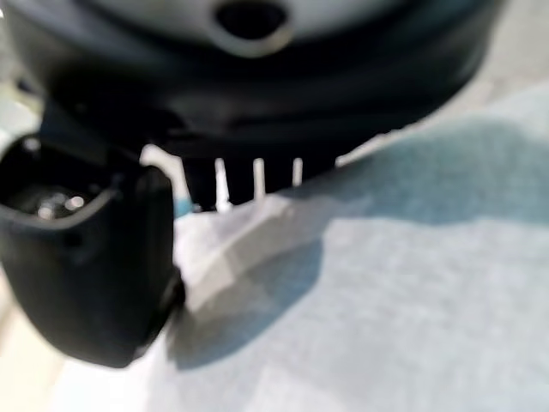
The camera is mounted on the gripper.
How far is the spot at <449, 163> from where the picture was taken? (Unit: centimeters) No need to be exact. approximately 8 cm
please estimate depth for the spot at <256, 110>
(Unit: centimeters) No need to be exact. approximately 6 cm
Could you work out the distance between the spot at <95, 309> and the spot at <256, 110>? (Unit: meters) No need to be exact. approximately 0.07 m
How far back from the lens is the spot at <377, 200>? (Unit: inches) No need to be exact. approximately 4 in
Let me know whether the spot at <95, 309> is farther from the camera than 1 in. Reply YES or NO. YES
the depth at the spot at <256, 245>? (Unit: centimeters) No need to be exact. approximately 12 cm
